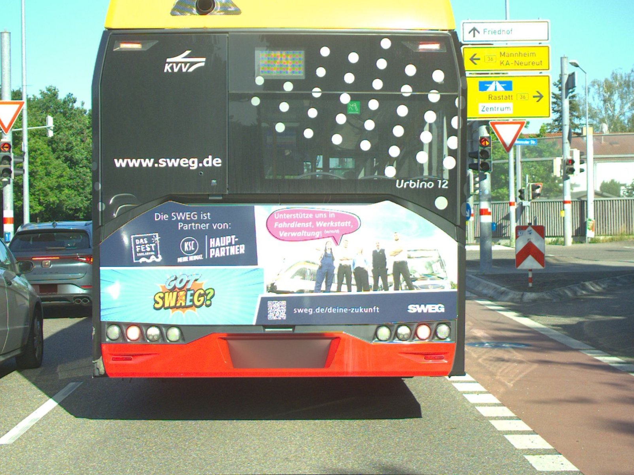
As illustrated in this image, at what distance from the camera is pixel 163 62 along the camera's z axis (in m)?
9.05

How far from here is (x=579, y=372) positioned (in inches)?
514

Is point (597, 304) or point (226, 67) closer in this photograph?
point (226, 67)

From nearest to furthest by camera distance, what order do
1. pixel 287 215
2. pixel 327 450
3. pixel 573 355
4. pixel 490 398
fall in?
pixel 327 450 < pixel 287 215 < pixel 490 398 < pixel 573 355

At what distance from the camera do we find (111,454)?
8.59 metres

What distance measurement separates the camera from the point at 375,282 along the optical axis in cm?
906

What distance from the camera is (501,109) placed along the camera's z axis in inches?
1207

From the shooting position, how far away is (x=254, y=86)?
356 inches

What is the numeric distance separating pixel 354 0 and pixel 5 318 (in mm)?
4329

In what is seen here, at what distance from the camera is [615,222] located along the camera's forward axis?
65421mm

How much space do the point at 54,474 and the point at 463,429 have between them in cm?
310

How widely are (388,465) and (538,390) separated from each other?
3.60 m

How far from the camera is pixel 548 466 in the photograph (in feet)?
26.8

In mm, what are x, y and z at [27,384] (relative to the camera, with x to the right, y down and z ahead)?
(-2623, 1329, 12317)

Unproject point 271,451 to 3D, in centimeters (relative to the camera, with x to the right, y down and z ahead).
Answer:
(-29, 137, 876)

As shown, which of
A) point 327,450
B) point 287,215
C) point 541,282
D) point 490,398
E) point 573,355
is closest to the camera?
point 327,450

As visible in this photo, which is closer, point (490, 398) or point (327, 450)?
point (327, 450)

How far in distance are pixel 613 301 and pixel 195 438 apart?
49.1 feet

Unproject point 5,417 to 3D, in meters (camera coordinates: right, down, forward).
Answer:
(-2.38, 1.36, 10.35)

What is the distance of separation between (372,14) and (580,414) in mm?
3473

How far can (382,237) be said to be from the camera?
9102mm

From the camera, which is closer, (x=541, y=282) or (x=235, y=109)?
(x=235, y=109)

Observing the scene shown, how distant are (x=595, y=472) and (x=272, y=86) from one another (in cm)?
323
